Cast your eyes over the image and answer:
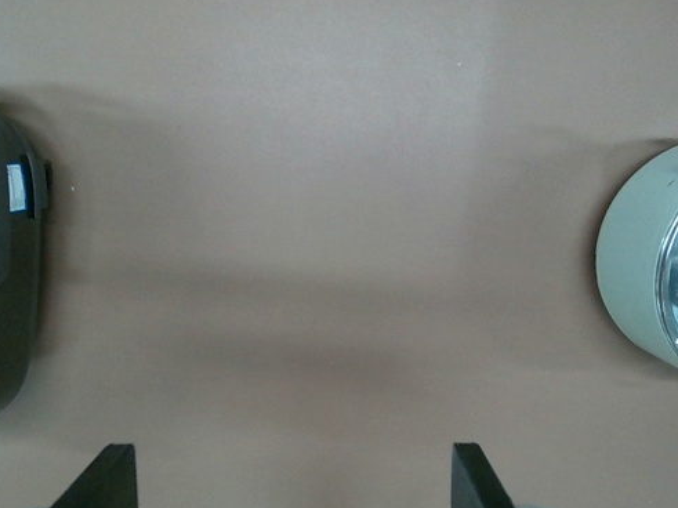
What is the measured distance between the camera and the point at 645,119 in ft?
1.900

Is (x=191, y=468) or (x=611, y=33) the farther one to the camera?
(x=191, y=468)

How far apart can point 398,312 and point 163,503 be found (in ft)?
1.210

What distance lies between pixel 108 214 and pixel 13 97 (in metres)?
0.160

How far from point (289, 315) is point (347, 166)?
0.179 m

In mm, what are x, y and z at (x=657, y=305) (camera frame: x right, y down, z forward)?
(287, 47, 484)

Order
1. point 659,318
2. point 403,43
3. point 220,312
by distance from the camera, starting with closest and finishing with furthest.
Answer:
point 659,318 < point 403,43 < point 220,312

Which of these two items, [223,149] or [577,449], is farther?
[577,449]

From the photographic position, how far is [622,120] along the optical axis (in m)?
0.579

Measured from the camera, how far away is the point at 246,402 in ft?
2.049

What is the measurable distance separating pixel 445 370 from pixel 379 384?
78mm

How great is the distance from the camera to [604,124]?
0.580 m

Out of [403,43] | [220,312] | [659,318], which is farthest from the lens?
[220,312]

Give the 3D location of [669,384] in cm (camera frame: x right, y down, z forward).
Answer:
(38.5, 15.2, 62.7)

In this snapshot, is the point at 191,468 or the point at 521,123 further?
the point at 191,468

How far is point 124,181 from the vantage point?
0.583 metres

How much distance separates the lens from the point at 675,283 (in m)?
0.542

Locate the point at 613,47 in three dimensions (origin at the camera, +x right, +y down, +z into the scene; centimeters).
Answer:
(29.1, -21.9, 56.7)

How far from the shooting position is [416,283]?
0.605m

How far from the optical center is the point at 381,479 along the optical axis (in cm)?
64.2

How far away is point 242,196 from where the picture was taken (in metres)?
0.586

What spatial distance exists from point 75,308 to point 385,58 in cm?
44.5

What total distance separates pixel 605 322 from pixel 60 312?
0.625m
